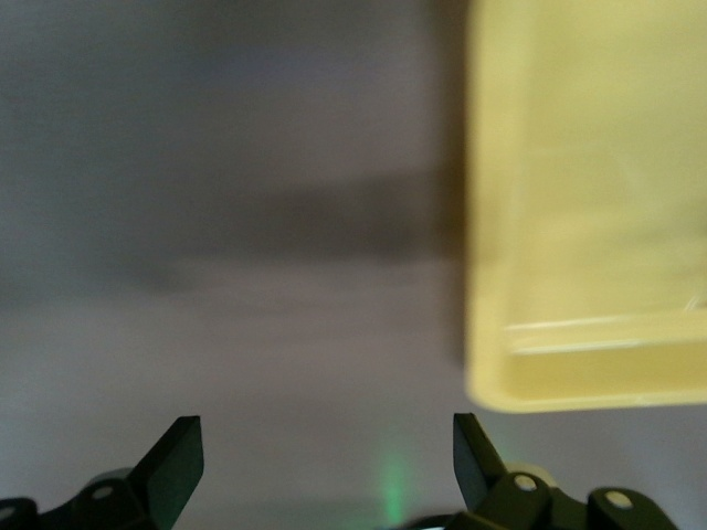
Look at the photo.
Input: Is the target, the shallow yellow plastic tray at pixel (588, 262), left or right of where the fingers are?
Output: right
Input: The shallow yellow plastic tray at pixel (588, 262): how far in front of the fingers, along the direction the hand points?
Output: 5.2 cm
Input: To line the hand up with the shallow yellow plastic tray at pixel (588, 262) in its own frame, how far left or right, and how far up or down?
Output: 12.6 cm right, 5.6 cm up
